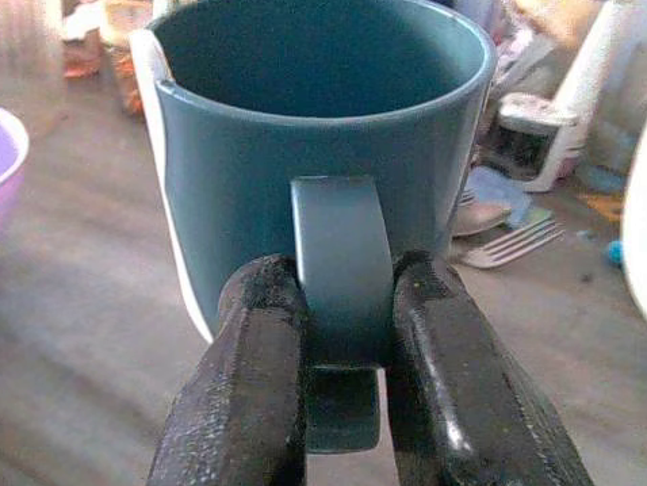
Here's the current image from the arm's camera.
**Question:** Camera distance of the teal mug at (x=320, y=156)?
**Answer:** about 9.3 cm

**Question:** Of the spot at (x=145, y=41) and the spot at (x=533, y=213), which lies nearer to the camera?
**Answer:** the spot at (x=145, y=41)

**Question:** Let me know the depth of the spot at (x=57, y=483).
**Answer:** about 16.5 cm

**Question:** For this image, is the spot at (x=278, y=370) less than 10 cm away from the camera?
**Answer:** yes

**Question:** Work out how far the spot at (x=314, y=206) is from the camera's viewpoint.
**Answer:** about 9.1 cm

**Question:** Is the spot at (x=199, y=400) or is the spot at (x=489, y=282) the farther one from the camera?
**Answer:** the spot at (x=489, y=282)

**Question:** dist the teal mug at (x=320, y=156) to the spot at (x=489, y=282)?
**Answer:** about 24.1 cm

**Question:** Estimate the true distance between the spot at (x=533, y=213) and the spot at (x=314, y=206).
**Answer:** about 34.1 cm

